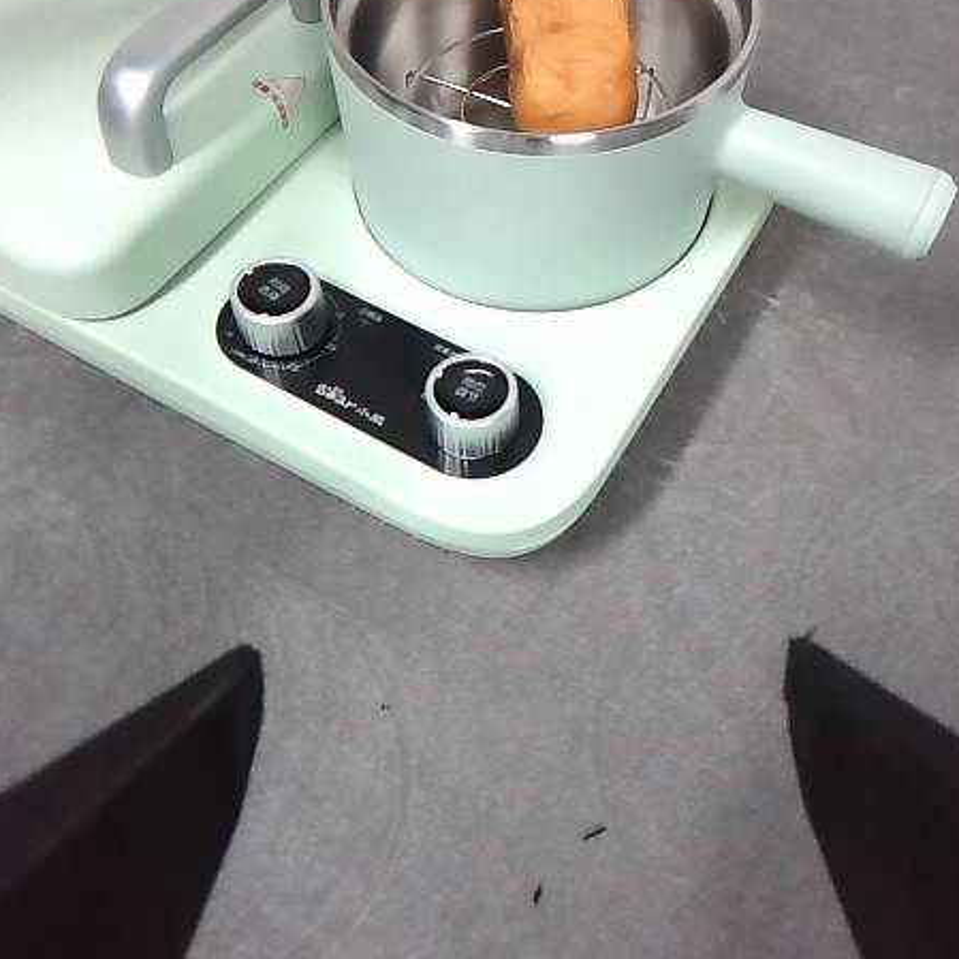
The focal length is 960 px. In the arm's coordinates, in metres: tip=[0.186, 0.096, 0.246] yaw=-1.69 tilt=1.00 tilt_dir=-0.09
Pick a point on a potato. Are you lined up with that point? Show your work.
Potato: pixel (569, 35)
Going straight down, the gripper lands: below the image
Error right in the image ~ 0.011 m
Error up in the image ~ 0.272 m
Image right, in the arm's axes = (cos(yaw), sin(yaw)) = (cos(-1.69), sin(-1.69)) = (-0.119, -0.993)
Image up, in the arm's axes = (-sin(yaw), cos(yaw)) = (0.993, -0.119)
Move = error right * image right + error up * image up = 0.011 * (-0.119, -0.993) + 0.272 * (0.993, -0.119) = (0.269, -0.043) m
Target = tip + move = (0.186, 0.096) + (0.269, -0.043) = (0.455, 0.053) m
Length of the move = sqrt(0.269**2 + (-0.043)**2) = 0.272 m
Lined up (within 0.02 m)? 0.272 >= 0.02, so no
